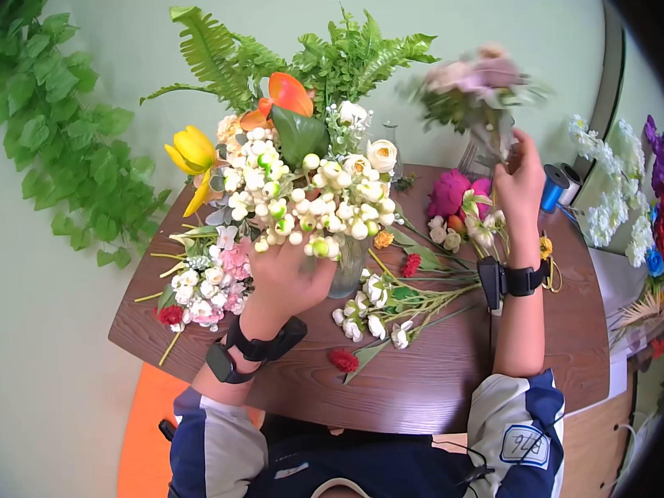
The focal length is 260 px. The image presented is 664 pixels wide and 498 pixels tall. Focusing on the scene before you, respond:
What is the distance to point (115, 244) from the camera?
56.5 cm

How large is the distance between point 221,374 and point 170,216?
1.739 ft

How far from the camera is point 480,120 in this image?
0.828 feet

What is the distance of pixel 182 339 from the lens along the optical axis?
1.324 ft

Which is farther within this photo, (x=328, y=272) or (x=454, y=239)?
(x=454, y=239)

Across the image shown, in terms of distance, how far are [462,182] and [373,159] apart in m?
0.38

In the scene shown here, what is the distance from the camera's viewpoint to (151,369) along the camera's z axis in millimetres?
693

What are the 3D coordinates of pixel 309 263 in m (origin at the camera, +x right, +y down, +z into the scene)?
(-0.021, 0.013, 0.233)

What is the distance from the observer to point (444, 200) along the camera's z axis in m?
0.46

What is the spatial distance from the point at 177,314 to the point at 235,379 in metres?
0.17

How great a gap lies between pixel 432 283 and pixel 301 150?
1.178ft

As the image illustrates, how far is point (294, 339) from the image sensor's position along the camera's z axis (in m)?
0.31

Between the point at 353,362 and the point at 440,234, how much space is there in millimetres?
279

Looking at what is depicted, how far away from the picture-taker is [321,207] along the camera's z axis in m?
0.15

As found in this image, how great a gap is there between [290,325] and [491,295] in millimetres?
270

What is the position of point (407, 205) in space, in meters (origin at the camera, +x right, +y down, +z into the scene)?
(0.168, -0.097, 0.547)

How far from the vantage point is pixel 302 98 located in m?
0.16

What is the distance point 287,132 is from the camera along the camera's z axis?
0.494 feet

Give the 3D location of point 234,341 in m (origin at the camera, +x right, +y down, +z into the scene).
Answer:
(-0.110, 0.106, 0.264)
